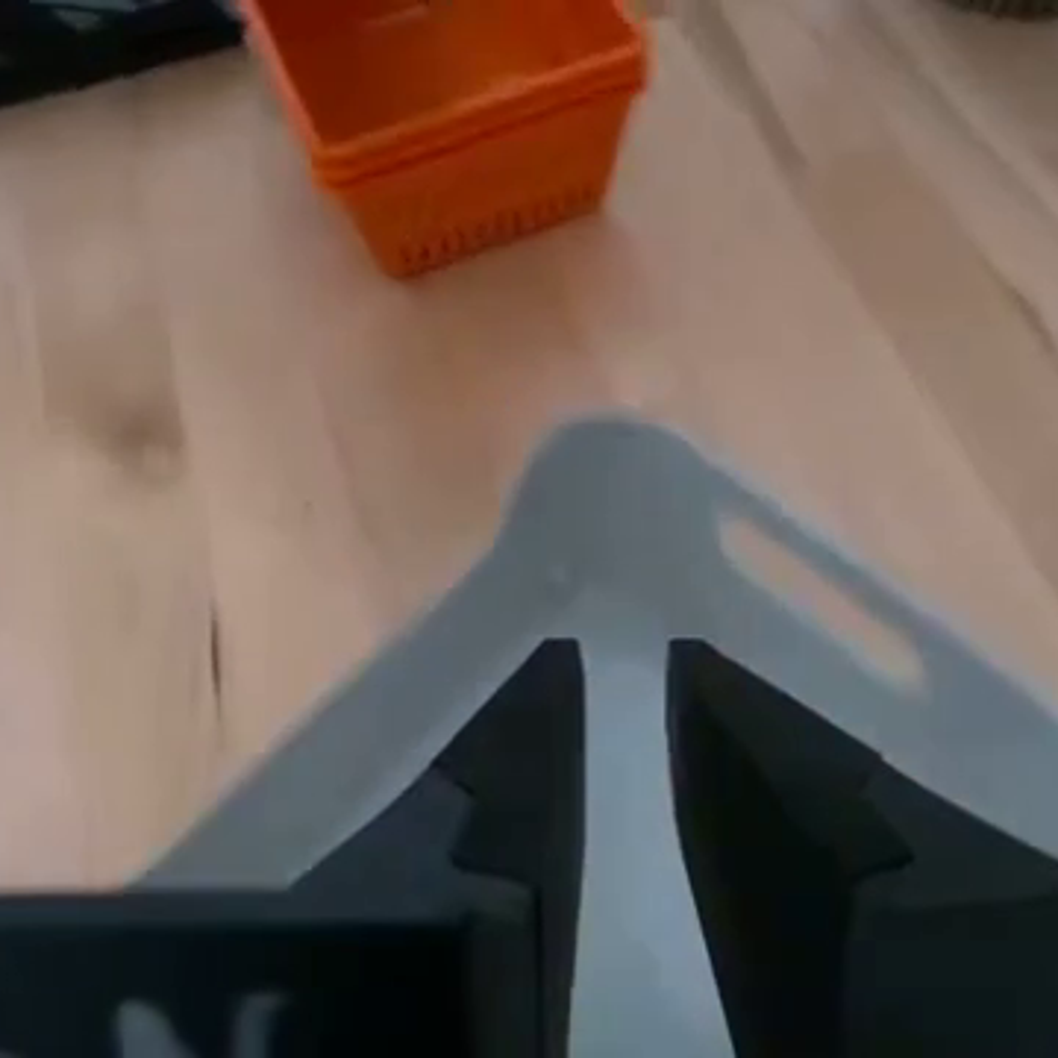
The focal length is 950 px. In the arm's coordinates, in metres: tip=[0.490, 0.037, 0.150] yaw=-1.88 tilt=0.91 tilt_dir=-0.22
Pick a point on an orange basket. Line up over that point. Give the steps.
Orange basket: pixel (471, 171)
Spot straight below the gripper: (664, 911)
Error right in the picture ~ -0.049 m
Error up in the picture ~ 0.224 m
Picture right, in the arm's axes = (cos(yaw), sin(yaw)) = (cos(-1.88), sin(-1.88)) = (-0.304, -0.953)
Picture up, in the arm's axes = (-sin(yaw), cos(yaw)) = (0.953, -0.304)
Move = error right * picture right + error up * picture up = -0.049 * (-0.304, -0.953) + 0.224 * (0.953, -0.304) = (0.228, -0.021) m
Target = tip + move = (0.490, 0.037) + (0.228, -0.021) = (0.718, 0.016) m
Length of the move = sqrt(0.228**2 + (-0.021)**2) = 0.229 m
Already lined up (within 0.02 m)? 0.229 >= 0.02, so no
